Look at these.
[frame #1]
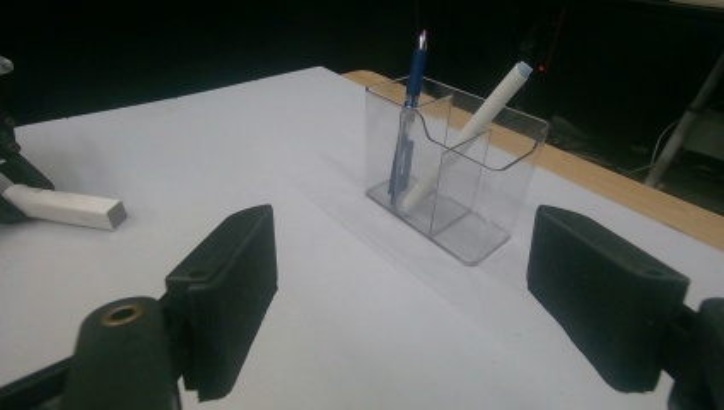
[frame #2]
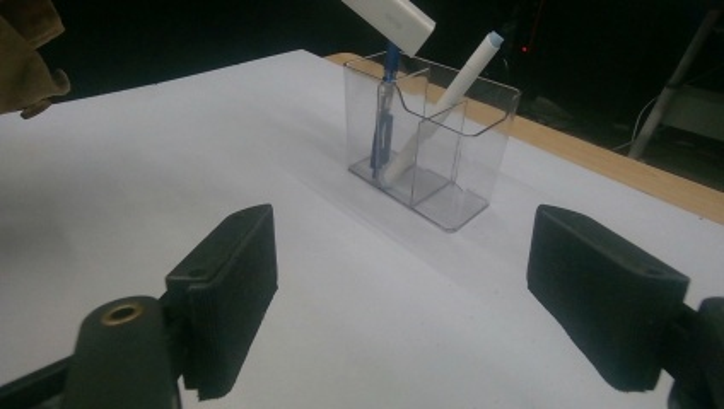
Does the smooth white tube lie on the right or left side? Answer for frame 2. right
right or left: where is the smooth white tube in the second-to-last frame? right
